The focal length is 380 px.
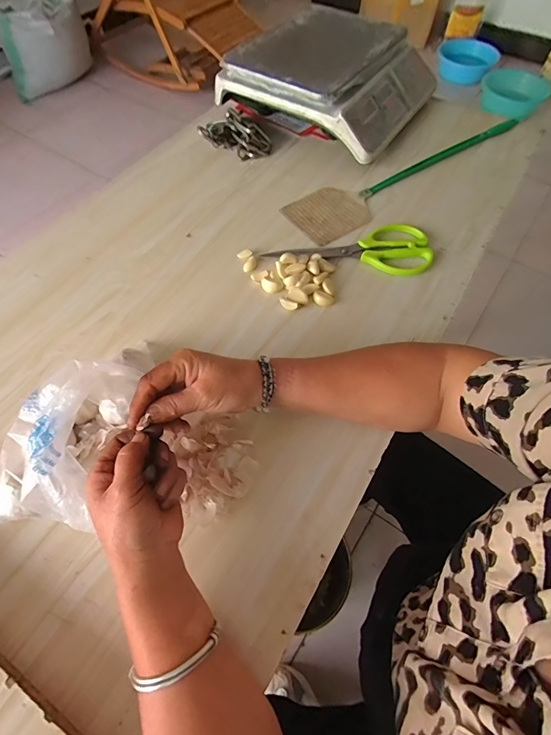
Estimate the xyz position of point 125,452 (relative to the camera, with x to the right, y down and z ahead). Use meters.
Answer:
(-0.123, 0.070, 0.311)

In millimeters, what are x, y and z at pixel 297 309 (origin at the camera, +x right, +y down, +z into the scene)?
(30, -78, 510)

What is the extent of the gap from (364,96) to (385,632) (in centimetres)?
82.2

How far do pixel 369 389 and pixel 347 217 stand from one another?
347mm

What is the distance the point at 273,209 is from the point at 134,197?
235 millimetres

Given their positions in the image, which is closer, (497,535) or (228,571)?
(497,535)

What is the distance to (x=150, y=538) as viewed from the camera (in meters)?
0.300

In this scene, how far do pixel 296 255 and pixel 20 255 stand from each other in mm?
414

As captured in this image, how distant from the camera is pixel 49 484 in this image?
12.86 inches

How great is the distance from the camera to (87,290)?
0.534 metres

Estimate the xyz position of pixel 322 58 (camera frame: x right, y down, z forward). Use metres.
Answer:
(0.090, -0.598, 0.733)

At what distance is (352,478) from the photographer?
40.4 centimetres

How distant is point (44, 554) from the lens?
0.368 metres

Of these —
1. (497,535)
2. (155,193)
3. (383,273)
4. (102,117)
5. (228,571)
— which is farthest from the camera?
(102,117)

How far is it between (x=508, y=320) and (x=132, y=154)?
174.7cm

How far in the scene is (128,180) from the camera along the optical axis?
669 millimetres

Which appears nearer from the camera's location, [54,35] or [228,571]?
[228,571]

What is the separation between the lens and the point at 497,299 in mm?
1577

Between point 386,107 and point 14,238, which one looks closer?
point 386,107

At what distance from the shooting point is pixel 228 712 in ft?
0.864

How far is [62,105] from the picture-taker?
2.010m

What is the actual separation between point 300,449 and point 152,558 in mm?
181

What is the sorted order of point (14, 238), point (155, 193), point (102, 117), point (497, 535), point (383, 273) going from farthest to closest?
1. point (102, 117)
2. point (14, 238)
3. point (155, 193)
4. point (383, 273)
5. point (497, 535)
